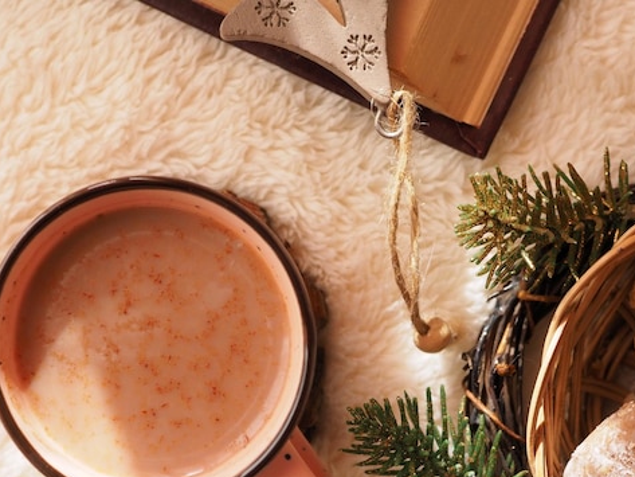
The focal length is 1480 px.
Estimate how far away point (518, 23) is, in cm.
40.1
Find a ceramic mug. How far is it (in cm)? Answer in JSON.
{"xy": [161, 355], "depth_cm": 40.7}
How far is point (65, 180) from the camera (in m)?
0.423
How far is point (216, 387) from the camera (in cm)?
40.8
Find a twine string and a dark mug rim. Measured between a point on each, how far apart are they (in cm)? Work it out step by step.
Twine string: pixel (394, 206), depth ≈ 37.1 cm
Dark mug rim: pixel (120, 188), depth ≈ 39.5 cm
Gap in the image plane ≈ 7.3 cm
Depth gap = 39.5 - 37.1 = 2.4 cm
Straight-line distance = √(gap in the image plane² + depth gap²) = √(7.3² + 2.4²) = 7.7 cm
